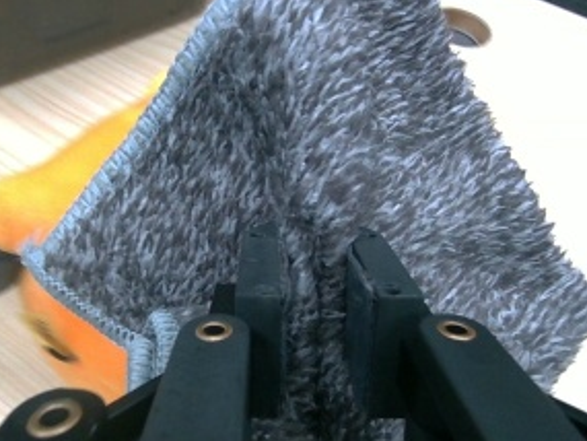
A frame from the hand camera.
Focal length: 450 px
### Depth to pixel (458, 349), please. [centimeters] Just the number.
6.7

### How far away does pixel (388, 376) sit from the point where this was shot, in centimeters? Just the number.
7.8

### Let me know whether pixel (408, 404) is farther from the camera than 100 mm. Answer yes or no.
no

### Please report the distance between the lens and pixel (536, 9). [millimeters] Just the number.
386

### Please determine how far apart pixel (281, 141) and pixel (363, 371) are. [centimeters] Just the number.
4.9

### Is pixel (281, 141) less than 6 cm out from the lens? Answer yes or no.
no

